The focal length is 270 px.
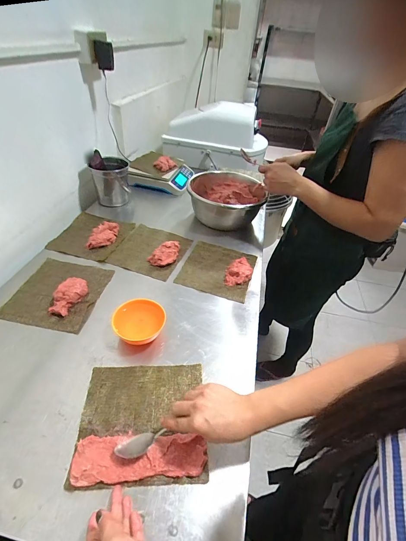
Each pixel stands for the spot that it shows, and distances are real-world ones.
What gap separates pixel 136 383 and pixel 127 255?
37.4 cm

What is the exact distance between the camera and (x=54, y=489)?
374 mm

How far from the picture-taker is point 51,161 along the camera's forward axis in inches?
32.44

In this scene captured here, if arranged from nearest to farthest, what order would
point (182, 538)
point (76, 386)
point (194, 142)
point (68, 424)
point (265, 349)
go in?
point (182, 538) → point (68, 424) → point (76, 386) → point (194, 142) → point (265, 349)

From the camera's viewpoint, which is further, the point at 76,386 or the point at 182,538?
the point at 76,386

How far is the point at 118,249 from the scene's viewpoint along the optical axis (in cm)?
77.6

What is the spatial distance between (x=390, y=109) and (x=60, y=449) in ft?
2.767

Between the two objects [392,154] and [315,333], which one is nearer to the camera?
[392,154]

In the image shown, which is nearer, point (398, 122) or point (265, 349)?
point (398, 122)

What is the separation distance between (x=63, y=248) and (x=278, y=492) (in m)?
0.777

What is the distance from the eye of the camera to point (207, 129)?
4.187 ft

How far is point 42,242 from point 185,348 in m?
0.530

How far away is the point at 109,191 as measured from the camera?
3.040 feet

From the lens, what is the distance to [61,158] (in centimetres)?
85.4

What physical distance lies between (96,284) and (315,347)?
51.29 inches

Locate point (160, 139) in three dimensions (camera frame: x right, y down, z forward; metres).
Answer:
(-0.213, -0.663, 1.371)

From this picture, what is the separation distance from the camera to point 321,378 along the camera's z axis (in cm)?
35.5

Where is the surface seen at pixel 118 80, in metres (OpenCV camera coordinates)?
(-0.393, -0.891, 1.266)

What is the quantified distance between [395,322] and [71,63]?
2174 mm

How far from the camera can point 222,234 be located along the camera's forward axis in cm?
87.9

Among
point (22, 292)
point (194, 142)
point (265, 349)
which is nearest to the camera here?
point (22, 292)

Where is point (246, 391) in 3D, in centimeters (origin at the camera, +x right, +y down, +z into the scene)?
(7.8, 21.5, 48.3)

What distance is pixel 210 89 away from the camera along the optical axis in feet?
7.187
